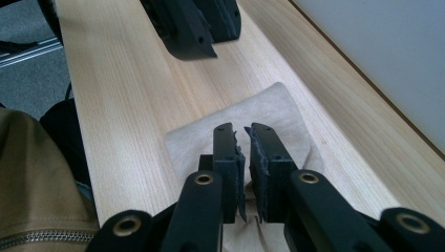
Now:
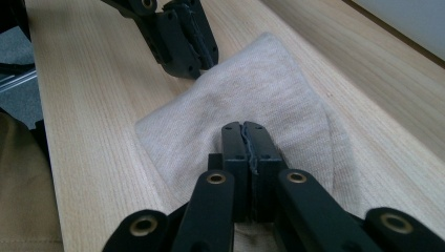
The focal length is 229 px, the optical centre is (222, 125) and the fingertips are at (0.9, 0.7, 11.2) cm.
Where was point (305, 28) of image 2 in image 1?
[310, 79]
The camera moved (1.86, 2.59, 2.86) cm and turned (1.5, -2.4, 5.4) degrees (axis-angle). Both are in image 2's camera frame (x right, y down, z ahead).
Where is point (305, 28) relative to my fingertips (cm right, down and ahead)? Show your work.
Same point in image 1: (310, 79)
Lens distortion: small
Corrected for the turn = (310, 79) rotated by (-1.5, 2.4, -5.4) degrees = (316, 76)
Shift in y = 76 − 28 = 48 px
Pixels from centre = 76 − 125 = -49 px
Depth = (focal length × move down − pixels from centre × move ahead) / shift = (229 × 2.59 − (-49) × 2.86) / 48 = (593.11 − (-140.14)) / 48 = 733.25 / 48 = 15.3 cm
Right of the camera = (x − centre x) × depth / focal length = (305 − 222) × 15.3 / 229 = 5.5 cm
Down from the camera = (y − centre y) × depth / focal length = (28 − 125) × 15.3 / 229 = -6.5 cm
Offset = (right, down, depth) − fingertips = (5.5, -6.5, 15.3) − (0.9, 0.7, 11.2) = (4.6, -7.2, 4.1) cm
Would closing now pinch that exact spot? no
